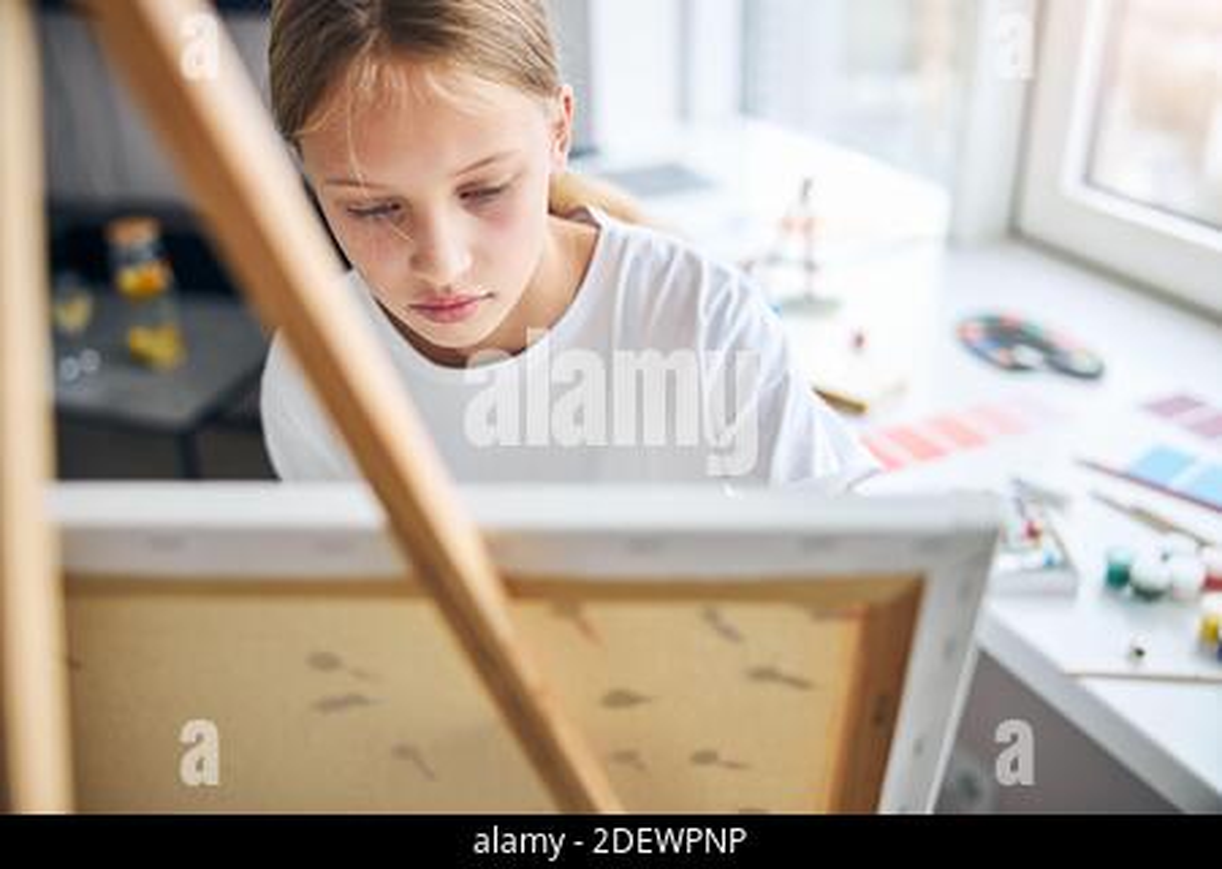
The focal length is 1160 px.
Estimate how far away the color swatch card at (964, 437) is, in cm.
78.8
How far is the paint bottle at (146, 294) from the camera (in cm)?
153.2
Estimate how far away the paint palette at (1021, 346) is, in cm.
87.5
